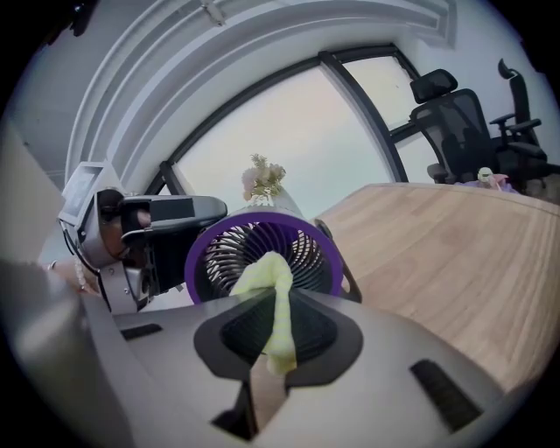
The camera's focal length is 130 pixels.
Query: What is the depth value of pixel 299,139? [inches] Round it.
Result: around 35 inches
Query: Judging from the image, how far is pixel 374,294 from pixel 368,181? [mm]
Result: around 1051 millimetres
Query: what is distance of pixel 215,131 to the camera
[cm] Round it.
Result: around 92 centimetres
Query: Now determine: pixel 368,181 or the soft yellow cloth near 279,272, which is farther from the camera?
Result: pixel 368,181
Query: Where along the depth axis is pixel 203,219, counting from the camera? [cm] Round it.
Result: around 12 centimetres
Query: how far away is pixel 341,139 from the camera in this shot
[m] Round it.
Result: around 0.85 metres
